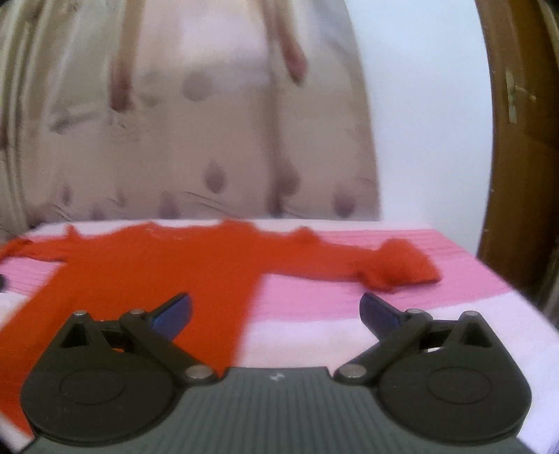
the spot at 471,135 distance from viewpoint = 0.527 m.
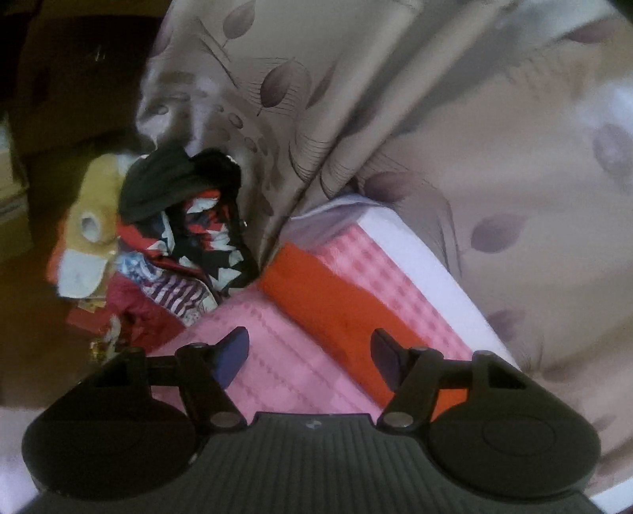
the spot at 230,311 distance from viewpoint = 0.181 m.
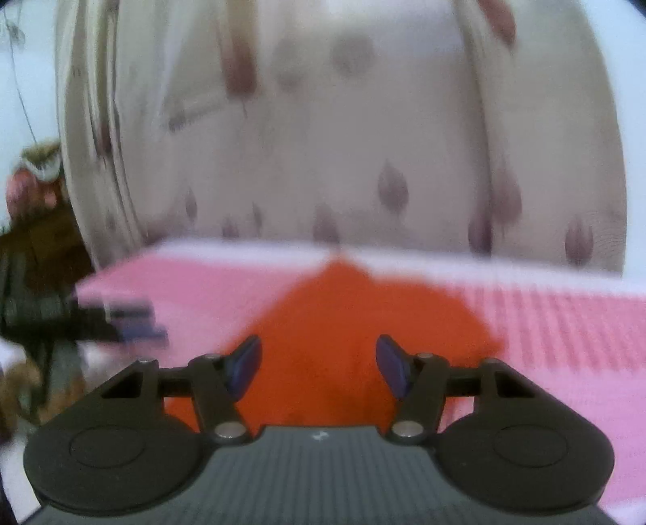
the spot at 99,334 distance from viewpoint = 0.255 m.
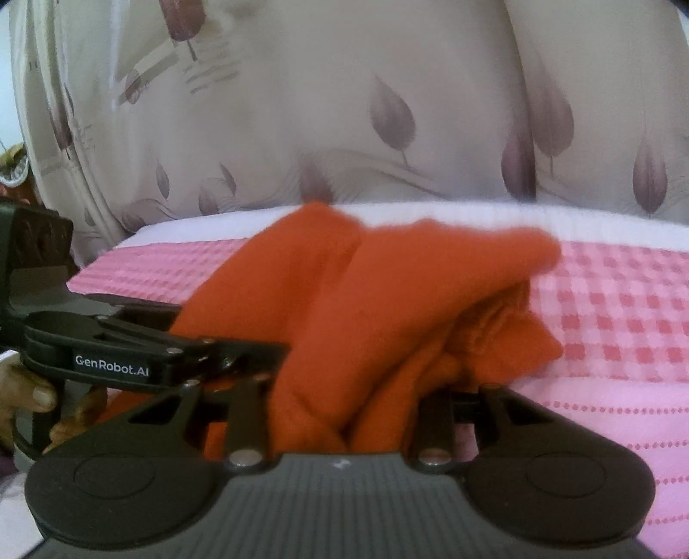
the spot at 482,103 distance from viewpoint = 0.277 m.
